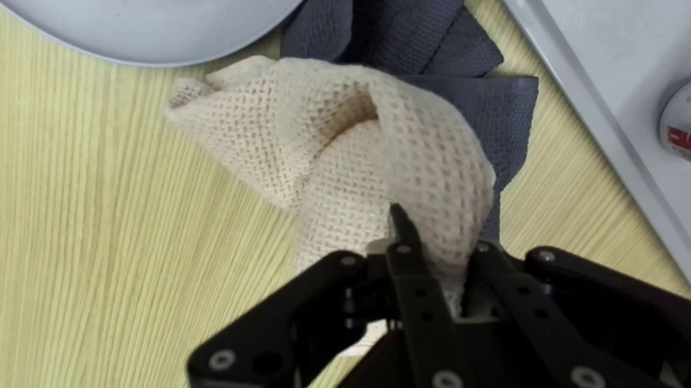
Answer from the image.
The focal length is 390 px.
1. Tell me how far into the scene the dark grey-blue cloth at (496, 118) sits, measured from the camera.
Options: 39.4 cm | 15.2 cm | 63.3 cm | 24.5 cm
24.5 cm
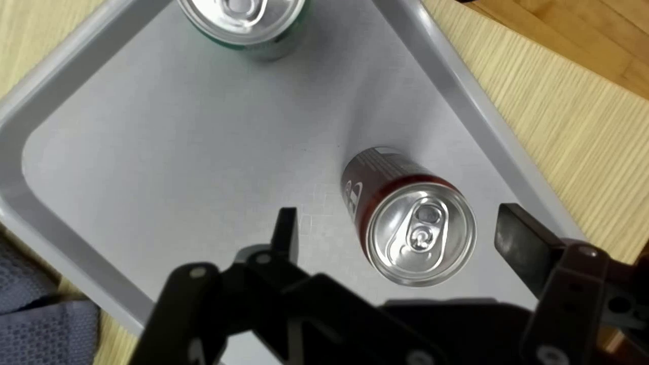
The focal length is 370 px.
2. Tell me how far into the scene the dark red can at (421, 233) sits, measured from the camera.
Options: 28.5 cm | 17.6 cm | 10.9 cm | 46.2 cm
17.6 cm
